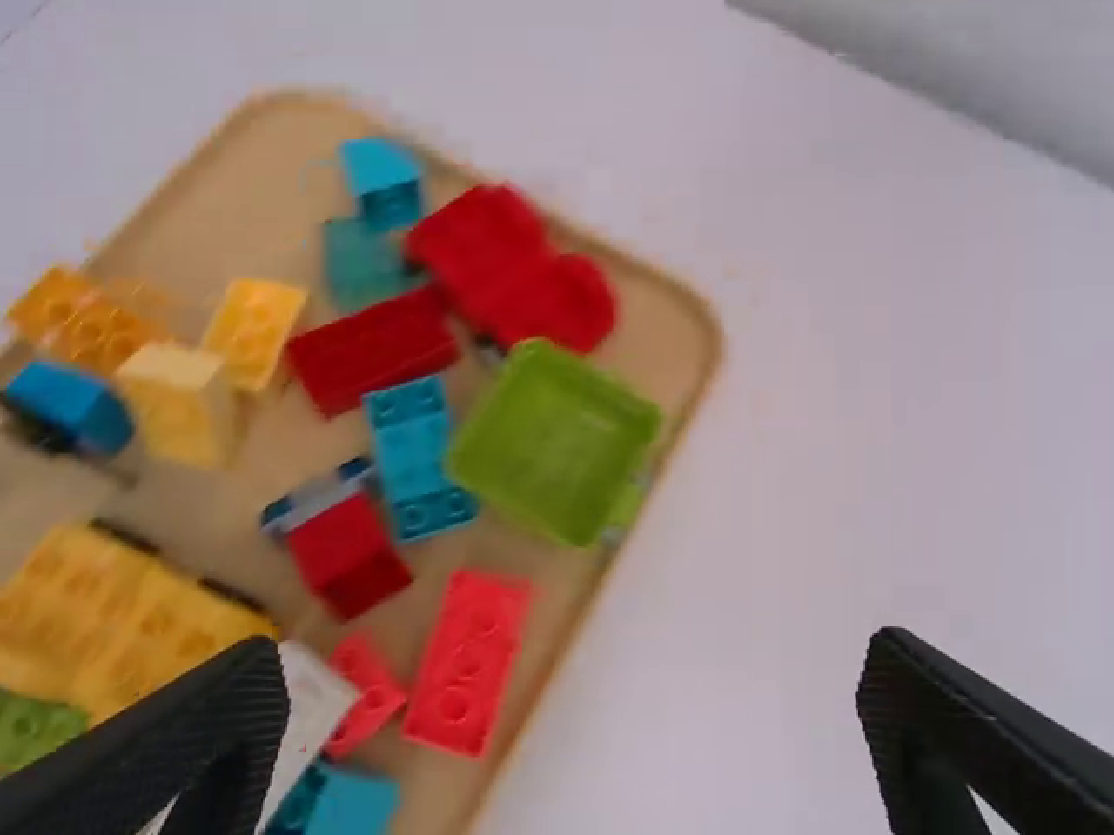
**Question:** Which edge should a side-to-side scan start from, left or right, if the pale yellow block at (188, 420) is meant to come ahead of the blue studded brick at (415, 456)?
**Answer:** left

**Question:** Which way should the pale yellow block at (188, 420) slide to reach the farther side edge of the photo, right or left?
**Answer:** right

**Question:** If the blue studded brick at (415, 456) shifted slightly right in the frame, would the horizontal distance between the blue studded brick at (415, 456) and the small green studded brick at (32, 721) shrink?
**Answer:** no

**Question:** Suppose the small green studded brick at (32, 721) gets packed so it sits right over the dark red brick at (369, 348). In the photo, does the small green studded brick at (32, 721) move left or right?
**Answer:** right

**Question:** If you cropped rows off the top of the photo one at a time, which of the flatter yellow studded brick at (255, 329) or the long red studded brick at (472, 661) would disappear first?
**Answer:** the flatter yellow studded brick

